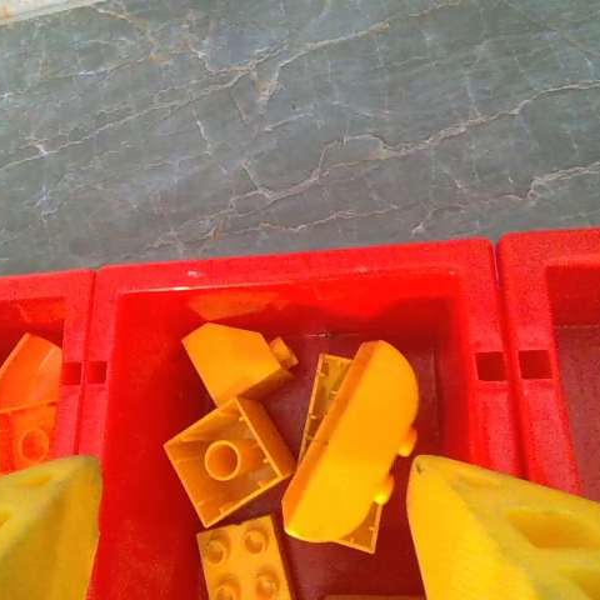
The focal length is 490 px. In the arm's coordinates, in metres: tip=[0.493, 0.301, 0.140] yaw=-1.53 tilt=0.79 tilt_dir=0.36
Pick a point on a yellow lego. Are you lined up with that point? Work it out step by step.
Yellow lego: at (241, 555)
Spot straight below the gripper: (311, 466)
Gap right in the picture: about -0.037 m
Gap up in the picture: about -0.036 m
Picture right, in the arm's axes = (cos(yaw), sin(yaw)) = (cos(-1.53), sin(-1.53)) = (0.041, -0.999)
Picture up, in the arm's axes = (-sin(yaw), cos(yaw)) = (0.999, 0.041)
Move = gap right * picture right + gap up * picture up = -0.037 * (0.041, -0.999) + (-0.036) * (0.999, 0.041) = (-0.037, 0.035) m
New position = tip + move = (0.493, 0.301) + (-0.037, 0.035) = (0.456, 0.336) m
Distance to move = sqrt((-0.037)^2 + 0.035^2) = 0.051 m
Lined up (within 0.02 m)? 0.051 >= 0.02, so no
